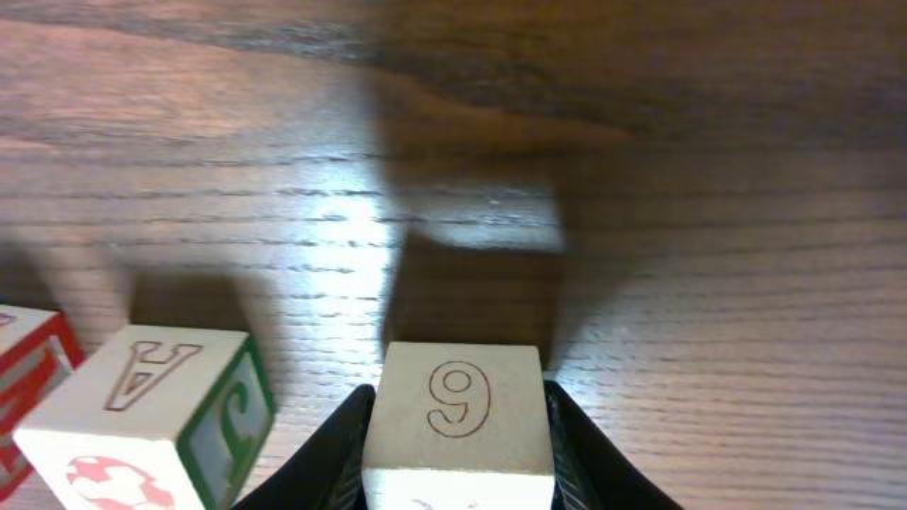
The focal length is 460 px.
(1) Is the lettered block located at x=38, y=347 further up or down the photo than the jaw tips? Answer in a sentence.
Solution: In the photo, the lettered block located at x=38, y=347 appears further up.
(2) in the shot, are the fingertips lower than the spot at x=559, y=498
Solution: No.
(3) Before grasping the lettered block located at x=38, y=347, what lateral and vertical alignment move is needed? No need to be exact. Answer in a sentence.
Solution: Jog 4 inches to the left and 0 inches up.
